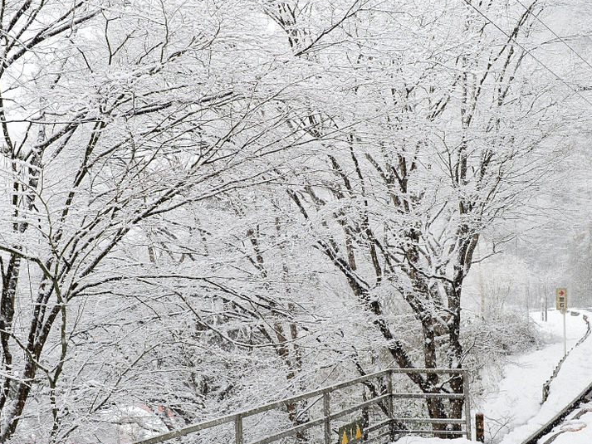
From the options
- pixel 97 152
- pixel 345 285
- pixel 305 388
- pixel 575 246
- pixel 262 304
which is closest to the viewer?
pixel 97 152

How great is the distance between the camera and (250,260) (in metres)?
10.1

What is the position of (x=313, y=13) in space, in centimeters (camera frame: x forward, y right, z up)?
(1177, 30, 356)

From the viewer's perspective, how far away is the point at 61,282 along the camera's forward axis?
5965 millimetres

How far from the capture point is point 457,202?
1235cm

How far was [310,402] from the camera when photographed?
1319 centimetres

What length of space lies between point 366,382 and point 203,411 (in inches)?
100

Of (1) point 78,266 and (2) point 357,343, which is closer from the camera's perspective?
(1) point 78,266

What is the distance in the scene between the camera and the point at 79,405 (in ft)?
21.8

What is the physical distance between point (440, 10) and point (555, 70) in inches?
97.6

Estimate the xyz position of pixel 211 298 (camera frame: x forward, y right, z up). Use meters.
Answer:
(9.80, -1.21, -1.09)

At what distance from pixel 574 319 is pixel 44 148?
4102cm

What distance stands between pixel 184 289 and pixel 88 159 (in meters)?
1.83

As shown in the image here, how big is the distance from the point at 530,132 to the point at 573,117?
1.06 m

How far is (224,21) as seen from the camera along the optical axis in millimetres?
5898

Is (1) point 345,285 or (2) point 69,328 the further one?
(1) point 345,285

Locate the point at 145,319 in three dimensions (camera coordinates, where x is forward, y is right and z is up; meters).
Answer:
(8.75, -1.91, -1.25)

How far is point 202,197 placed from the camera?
6.30m

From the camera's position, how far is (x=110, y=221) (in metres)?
5.84

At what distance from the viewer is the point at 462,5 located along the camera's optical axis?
1225 centimetres

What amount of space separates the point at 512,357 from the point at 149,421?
2417 cm

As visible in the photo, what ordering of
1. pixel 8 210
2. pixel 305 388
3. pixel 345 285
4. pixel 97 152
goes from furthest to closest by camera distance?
1. pixel 345 285
2. pixel 305 388
3. pixel 97 152
4. pixel 8 210
